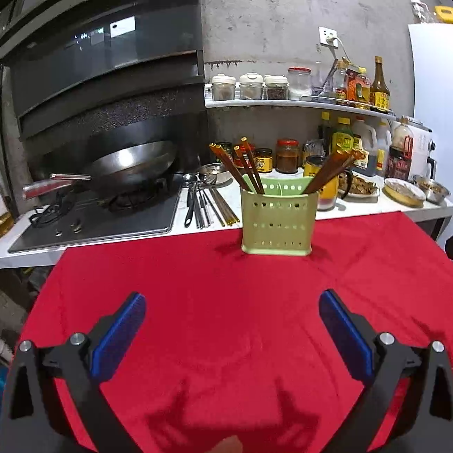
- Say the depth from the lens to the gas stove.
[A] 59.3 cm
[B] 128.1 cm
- A
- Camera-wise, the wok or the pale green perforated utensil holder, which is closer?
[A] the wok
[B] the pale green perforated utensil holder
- B
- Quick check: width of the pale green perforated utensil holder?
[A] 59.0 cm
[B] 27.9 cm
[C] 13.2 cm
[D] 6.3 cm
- C
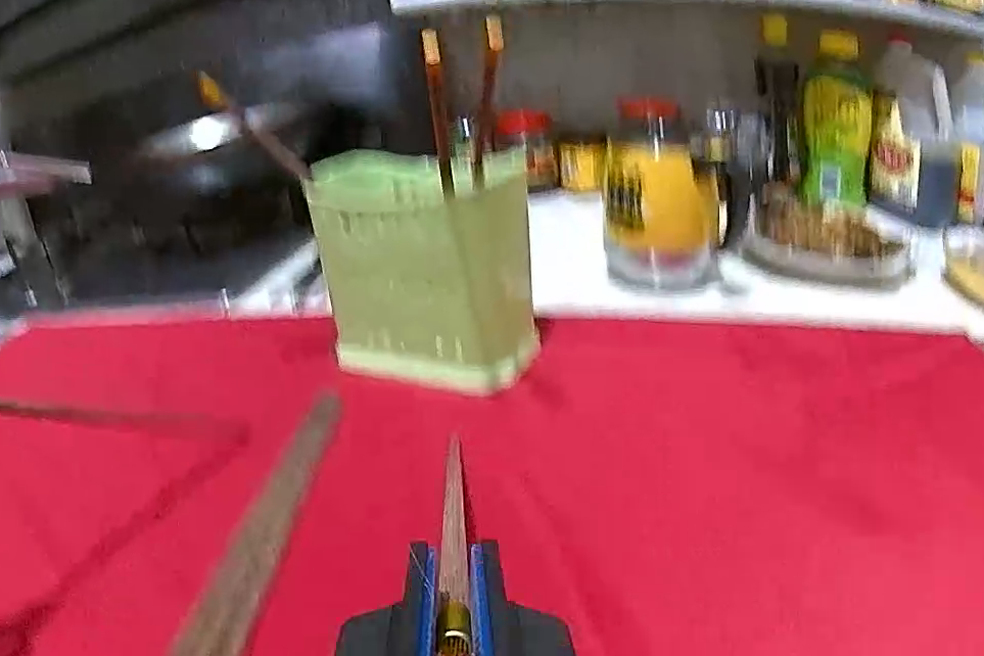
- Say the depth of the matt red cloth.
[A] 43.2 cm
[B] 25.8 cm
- B
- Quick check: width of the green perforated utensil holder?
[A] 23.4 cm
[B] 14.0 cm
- B
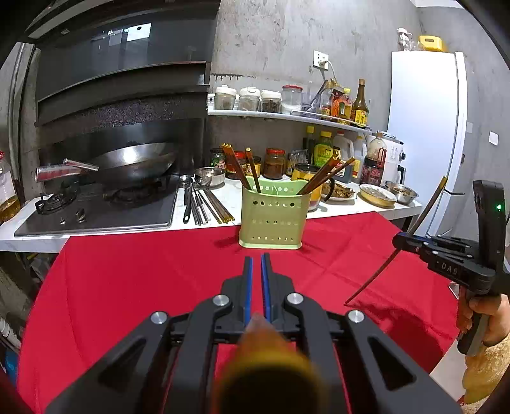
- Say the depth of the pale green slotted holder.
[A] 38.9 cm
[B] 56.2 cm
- A
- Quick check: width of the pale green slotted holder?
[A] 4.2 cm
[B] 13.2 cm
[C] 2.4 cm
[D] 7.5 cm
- B
